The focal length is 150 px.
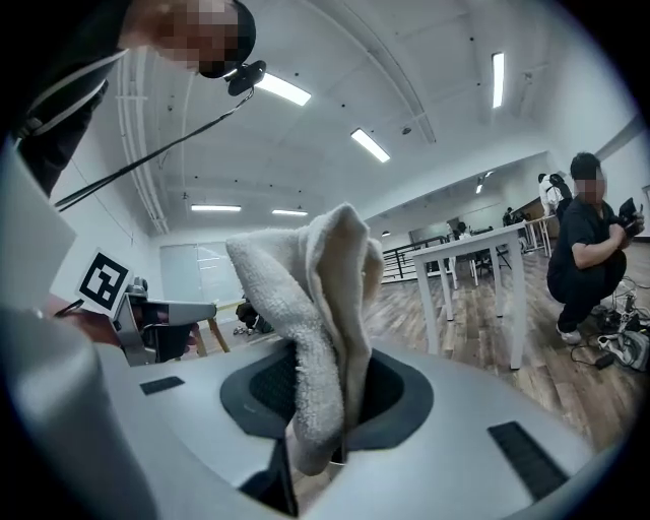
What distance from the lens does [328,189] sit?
17.001 ft

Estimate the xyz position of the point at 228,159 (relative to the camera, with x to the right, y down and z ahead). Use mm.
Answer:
(-2274, -2299, 2747)

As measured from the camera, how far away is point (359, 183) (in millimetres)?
4662

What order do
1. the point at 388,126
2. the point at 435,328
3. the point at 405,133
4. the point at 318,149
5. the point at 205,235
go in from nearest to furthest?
1. the point at 435,328
2. the point at 405,133
3. the point at 388,126
4. the point at 318,149
5. the point at 205,235

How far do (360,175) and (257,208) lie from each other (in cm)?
361.2

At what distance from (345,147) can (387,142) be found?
107.2 cm

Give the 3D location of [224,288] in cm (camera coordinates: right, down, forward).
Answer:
(-300.1, 81.2, 393.8)

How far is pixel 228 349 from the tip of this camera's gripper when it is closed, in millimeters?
1001

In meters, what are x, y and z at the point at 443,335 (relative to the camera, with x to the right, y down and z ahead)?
(0.967, 0.627, 1.036)

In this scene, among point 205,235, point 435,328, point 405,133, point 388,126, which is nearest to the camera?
point 435,328

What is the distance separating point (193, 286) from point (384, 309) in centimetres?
467.5

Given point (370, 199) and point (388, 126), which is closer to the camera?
point (388, 126)

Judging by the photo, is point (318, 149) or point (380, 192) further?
point (380, 192)

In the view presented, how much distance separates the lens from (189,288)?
10.777 feet

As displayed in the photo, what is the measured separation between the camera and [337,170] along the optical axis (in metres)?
4.18

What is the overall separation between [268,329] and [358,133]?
346.3 cm

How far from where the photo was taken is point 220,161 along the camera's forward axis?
2.71 m

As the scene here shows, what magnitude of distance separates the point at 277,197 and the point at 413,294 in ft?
15.58

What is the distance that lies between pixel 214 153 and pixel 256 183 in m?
1.55

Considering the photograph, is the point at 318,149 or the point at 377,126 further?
the point at 318,149

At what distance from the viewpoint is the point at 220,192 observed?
3.49m

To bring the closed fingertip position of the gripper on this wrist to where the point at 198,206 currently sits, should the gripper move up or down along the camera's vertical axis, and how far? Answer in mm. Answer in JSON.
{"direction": "up", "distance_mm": 1264}

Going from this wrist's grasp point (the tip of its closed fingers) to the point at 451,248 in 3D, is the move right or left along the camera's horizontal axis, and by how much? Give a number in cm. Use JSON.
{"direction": "right", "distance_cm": 60.2}

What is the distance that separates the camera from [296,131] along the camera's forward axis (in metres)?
2.58

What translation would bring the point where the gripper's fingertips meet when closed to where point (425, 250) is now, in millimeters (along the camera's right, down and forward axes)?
(504, -108, 605)

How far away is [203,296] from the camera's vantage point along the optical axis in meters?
3.50

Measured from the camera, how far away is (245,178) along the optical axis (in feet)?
11.69
